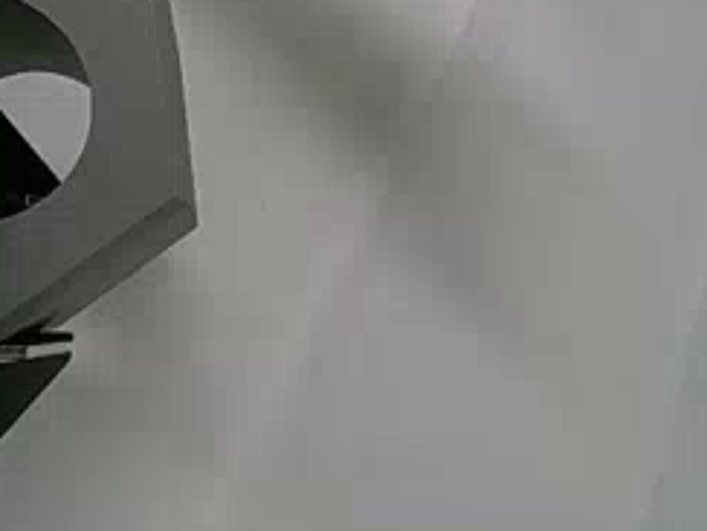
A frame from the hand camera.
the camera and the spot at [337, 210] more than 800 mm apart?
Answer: no
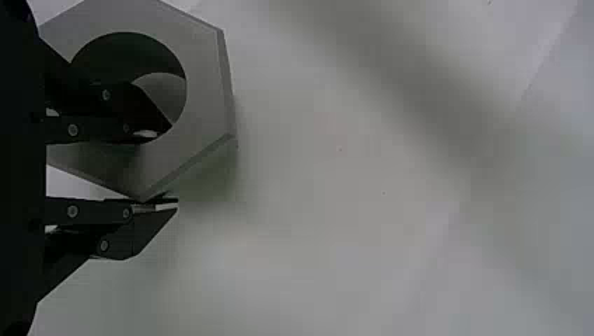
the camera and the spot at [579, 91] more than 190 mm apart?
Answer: yes
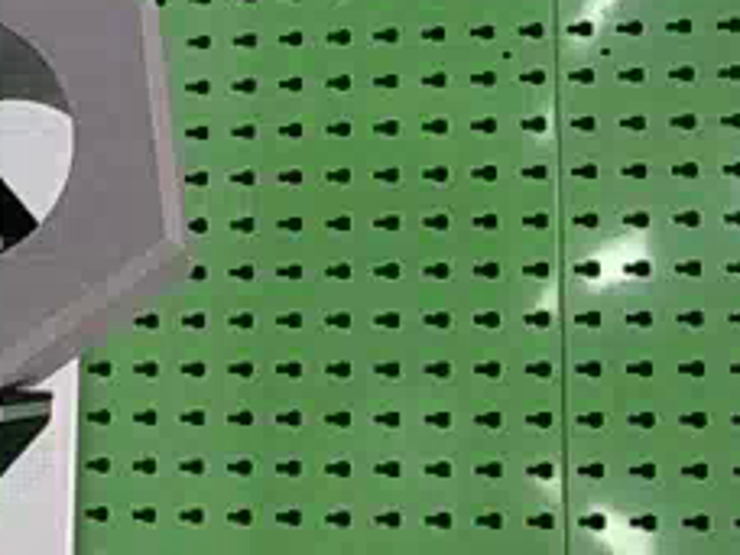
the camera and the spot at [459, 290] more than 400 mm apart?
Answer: yes
